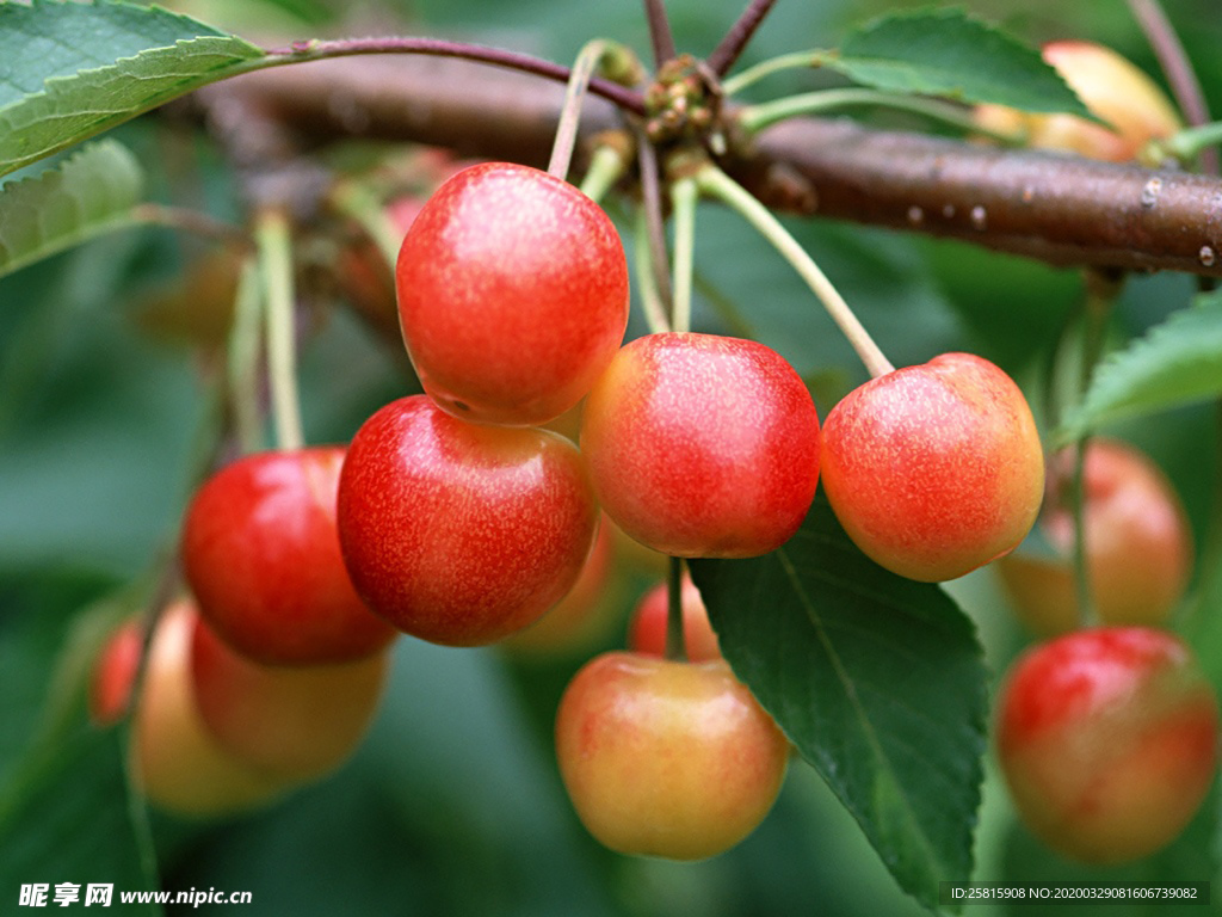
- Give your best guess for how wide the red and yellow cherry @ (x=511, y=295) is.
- 0.8 inches
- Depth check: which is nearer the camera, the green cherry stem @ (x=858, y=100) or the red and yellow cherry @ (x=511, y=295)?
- the red and yellow cherry
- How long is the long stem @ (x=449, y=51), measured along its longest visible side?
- 1.3 inches
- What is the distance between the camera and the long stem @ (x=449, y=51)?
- 6.0 inches
